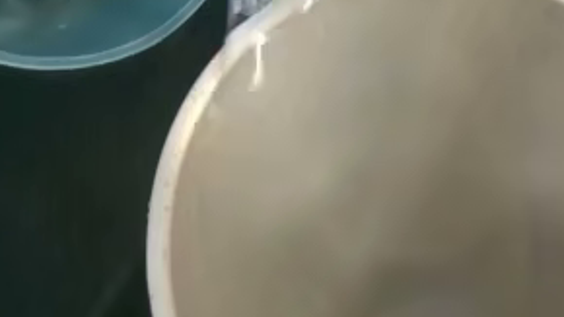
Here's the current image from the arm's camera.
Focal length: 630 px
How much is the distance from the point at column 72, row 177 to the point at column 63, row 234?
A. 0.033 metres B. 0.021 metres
B
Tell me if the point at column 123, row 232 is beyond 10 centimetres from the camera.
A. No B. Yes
B
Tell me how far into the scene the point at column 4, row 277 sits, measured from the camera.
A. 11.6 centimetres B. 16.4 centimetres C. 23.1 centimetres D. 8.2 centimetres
C
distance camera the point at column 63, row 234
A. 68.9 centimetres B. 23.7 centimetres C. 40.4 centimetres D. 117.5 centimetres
B
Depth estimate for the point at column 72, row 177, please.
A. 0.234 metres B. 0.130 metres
A
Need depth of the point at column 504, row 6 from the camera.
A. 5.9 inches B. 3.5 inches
B
